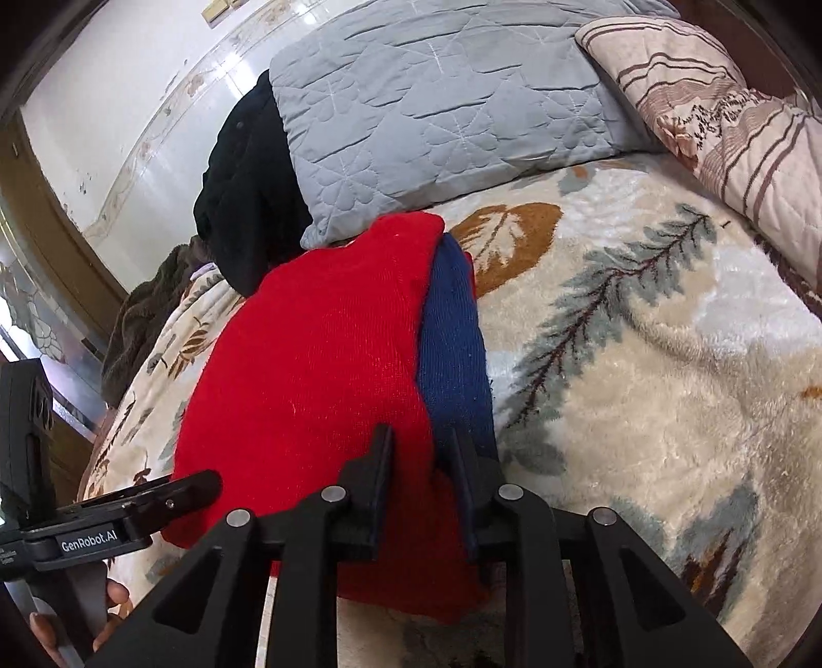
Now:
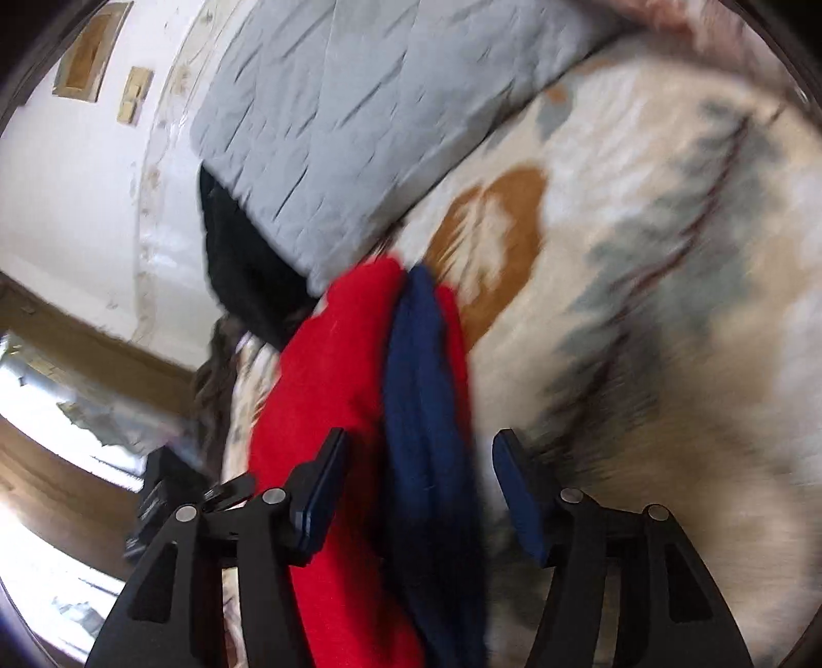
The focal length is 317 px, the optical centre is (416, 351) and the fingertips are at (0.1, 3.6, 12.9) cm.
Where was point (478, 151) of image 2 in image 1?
[505, 186]
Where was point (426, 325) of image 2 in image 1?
[459, 267]
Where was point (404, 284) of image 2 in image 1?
[443, 240]
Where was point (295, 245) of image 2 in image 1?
[321, 191]
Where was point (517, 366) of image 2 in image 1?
[517, 311]
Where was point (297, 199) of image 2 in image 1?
[348, 155]
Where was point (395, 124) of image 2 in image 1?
[457, 139]
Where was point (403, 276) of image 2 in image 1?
[443, 234]
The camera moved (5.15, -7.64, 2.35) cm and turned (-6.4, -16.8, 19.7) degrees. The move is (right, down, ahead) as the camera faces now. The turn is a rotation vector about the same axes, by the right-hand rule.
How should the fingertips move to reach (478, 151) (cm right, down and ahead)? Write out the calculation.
Match in image 1: (505, 186)
Lens distortion: large, but it mostly cancels out here
Without the rotation = (505, 186) rotated by (6.4, 16.8, -19.7) degrees = (543, 73)
Parallax in y = 73 - 151 = -78 px
Pixels from centre = 73 - 351 = -278 px
Depth = (focal length × move down - pixels from centre × move ahead) / parallax = (317 × (-7.64) - (-278) × 2.35) / (-78) = (-2421.88 - (-653.3)) / (-78) = -1768.58 / (-78) = 22.7 cm
Right of the camera ≈ 5.2 cm
Down from the camera ≈ -17.0 cm
Offset = (right, down, depth) - fingertips = (5.2, -17.0, 22.7) - (0.1, 3.6, 12.9) = (5.1, -20.6, 9.8) cm
If I closed now, would that point be between the fingertips? no
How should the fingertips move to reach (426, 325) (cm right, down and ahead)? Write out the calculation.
Match in image 1: (459, 267)
Lens distortion: small
Without the rotation = (459, 267) rotated by (6.4, 16.8, -19.7) degrees = (520, 192)
Parallax in y = 192 - 325 = -133 px
Pixels from centre = 192 - 351 = -159 px
Depth = (focal length × move down - pixels from centre × move ahead) / parallax = (317 × (-7.64) - (-159) × 2.35) / (-133) = (-2421.88 - (-373.65)) / (-133) = -2048.23 / (-133) = 15.4 cm
Right of the camera = (x - centre x) × depth / focal length = (426 - 416) × 15.4 / 317 = 0.5 cm
Down from the camera = (y - centre y) × depth / focal length = (325 - 351) × 15.4 / 317 = -1.3 cm
Offset = (right, down, depth) - fingertips = (0.5, -1.3, 15.4) - (0.1, 3.6, 12.9) = (0.4, -4.9, 2.5) cm
If I closed now, would that point be between the fingertips? no
